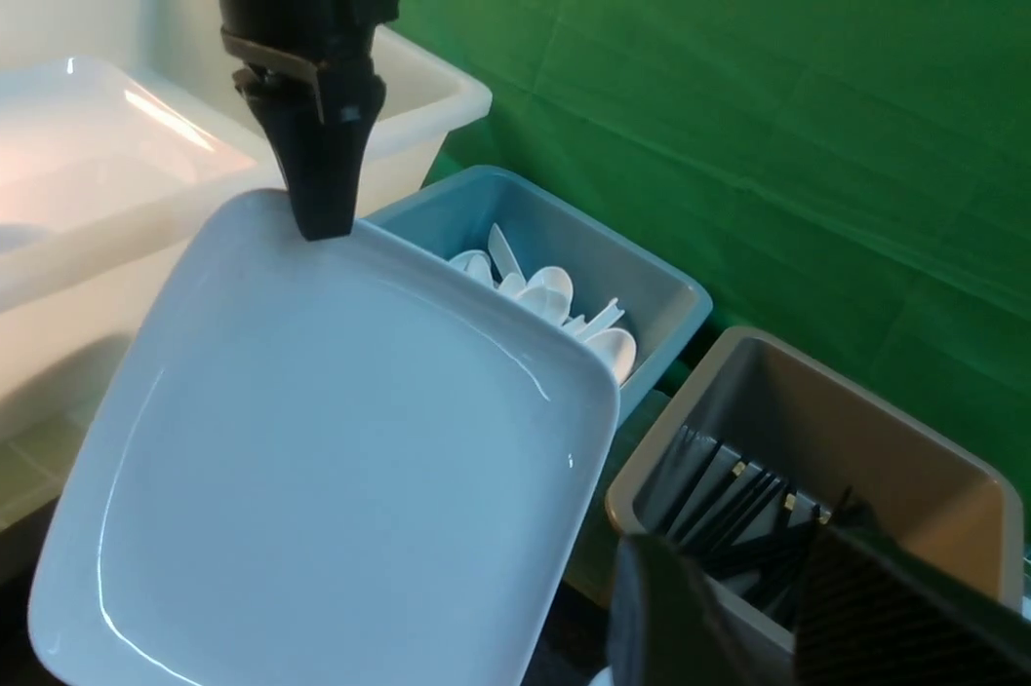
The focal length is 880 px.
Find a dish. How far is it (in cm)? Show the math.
Pixel: (326, 495)
Endpoints: (98, 409), (556, 582)
Size in the image = sqrt((556 - 98)**2 + (582 - 409)**2) = 490 px
Real size ~ 20.2 cm
Depth = focal length * real size / size in the image = 880 * 20.2 / 490 = 36.3 cm
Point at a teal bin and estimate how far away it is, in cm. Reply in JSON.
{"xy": [443, 217], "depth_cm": 69.8}
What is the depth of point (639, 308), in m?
0.73
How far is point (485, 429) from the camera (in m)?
0.38
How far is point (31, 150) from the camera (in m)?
0.75
